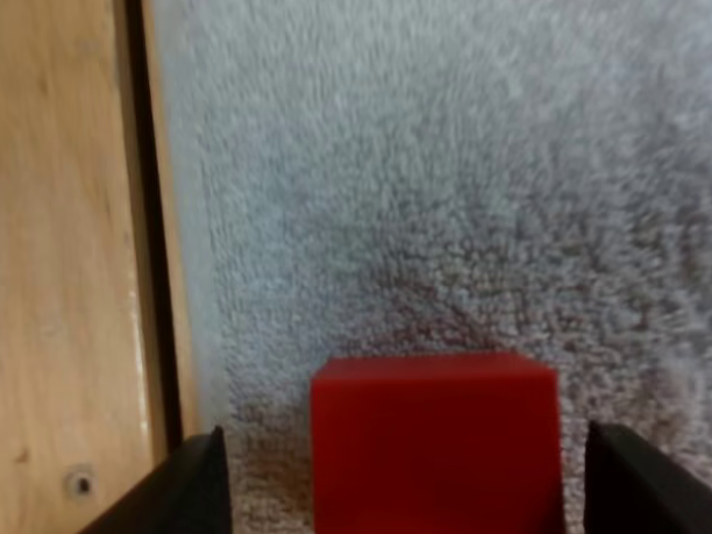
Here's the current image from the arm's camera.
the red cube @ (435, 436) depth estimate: 11 cm
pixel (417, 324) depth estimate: 15 cm
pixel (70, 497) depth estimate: 15 cm
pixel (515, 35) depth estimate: 15 cm
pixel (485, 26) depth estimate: 15 cm
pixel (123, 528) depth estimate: 8 cm
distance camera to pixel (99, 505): 15 cm
